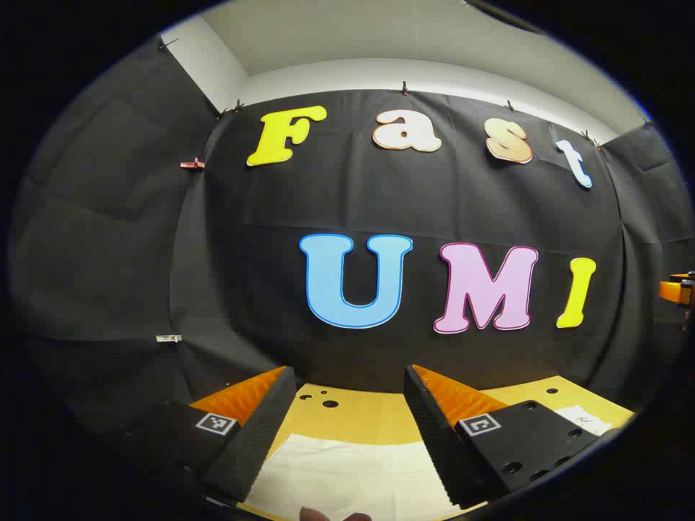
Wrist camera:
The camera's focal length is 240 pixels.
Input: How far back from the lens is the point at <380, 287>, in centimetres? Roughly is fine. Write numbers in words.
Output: seventy-four centimetres
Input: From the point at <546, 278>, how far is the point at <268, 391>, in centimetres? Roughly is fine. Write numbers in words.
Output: ninety-seven centimetres
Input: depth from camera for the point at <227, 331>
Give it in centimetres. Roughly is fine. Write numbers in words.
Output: eighty centimetres
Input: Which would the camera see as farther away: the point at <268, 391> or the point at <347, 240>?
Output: the point at <347, 240>
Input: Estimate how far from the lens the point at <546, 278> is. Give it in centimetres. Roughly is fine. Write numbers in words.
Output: sixty-four centimetres
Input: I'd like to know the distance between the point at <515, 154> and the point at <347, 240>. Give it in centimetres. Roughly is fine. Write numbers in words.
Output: eighty-four centimetres
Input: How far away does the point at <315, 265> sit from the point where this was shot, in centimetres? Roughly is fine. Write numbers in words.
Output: seventy-seven centimetres
